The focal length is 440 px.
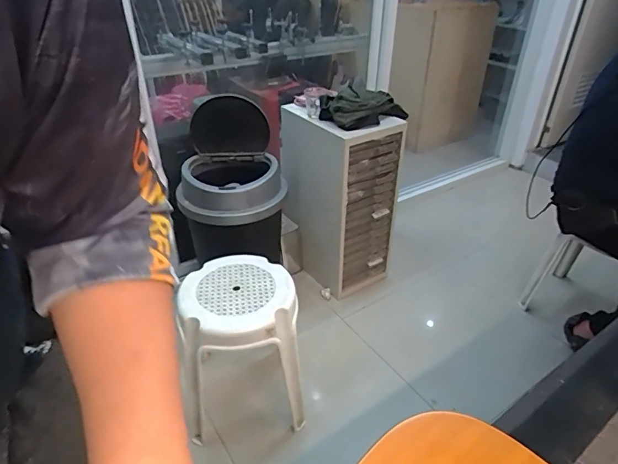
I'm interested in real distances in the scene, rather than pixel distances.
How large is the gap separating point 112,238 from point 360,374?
1.390 meters

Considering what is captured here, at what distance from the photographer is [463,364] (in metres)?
2.177

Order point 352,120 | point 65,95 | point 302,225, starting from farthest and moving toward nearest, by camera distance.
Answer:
point 302,225
point 352,120
point 65,95

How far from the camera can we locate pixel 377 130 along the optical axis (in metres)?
1.494

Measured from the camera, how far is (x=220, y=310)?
1.144 meters

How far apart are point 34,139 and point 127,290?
5.63 inches

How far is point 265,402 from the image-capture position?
53.99 inches

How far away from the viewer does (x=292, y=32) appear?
2.050m

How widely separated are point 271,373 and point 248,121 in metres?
0.852

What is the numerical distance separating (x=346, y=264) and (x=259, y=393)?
62.0cm

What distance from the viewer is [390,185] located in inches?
66.41

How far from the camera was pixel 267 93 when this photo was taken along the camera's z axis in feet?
6.463

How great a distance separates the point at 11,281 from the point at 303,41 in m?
1.930

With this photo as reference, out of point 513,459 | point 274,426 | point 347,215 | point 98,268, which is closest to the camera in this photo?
point 98,268

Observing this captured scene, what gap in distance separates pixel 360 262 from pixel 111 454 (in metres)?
1.560

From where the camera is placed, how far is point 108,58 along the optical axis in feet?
0.772

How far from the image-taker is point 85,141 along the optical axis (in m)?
0.253

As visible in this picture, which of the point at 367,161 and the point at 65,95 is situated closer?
the point at 65,95

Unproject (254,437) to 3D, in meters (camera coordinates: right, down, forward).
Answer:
(-0.168, 0.634, 1.357)

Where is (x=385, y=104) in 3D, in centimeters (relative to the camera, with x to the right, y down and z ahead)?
(28.3, -46.7, 161.2)

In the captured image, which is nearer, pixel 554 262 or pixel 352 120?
pixel 352 120

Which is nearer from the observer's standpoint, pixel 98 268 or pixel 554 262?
pixel 98 268

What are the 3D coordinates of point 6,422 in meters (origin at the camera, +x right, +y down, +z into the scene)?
(-0.309, 0.195, 0.449)
